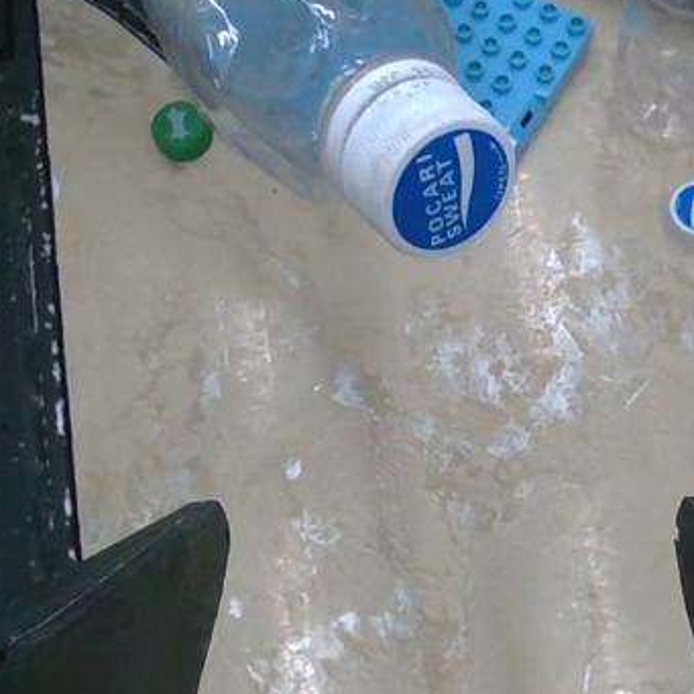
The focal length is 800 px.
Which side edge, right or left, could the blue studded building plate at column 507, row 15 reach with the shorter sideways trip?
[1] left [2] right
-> 2
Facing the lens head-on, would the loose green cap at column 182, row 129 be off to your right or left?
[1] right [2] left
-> 1
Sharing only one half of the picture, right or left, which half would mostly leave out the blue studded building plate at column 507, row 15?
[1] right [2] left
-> 2
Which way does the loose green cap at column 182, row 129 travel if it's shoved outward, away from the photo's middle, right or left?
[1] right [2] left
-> 2
